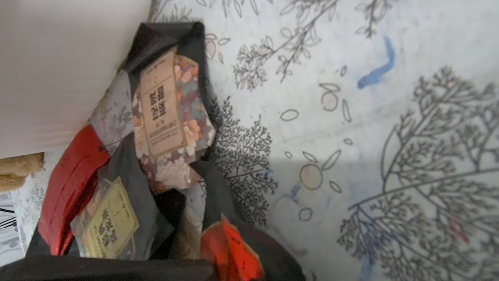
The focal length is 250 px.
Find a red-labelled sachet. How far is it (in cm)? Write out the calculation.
Location: (74, 179)
Edge pixels: (45, 241), (95, 133)
Span in the image = sqrt((95 - 45)^2 + (241 - 133)^2) = 119 px
True span: about 9.8 cm
Distance from the camera = focal length * true span / span in the image = 250 * 9.8 / 119 = 20.6 cm
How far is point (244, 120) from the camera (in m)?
0.107
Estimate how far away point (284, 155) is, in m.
0.097
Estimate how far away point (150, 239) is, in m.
0.138
